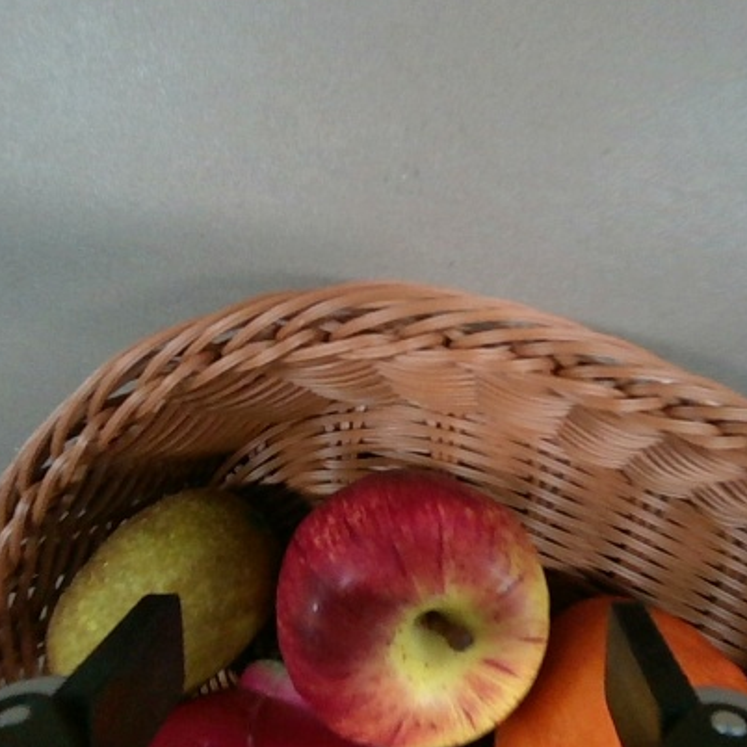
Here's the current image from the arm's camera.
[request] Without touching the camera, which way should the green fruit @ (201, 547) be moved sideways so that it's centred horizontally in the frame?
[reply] right
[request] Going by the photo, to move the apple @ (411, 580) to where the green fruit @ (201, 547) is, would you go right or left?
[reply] left
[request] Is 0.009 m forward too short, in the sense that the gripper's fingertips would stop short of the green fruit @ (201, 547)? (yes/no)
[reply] yes
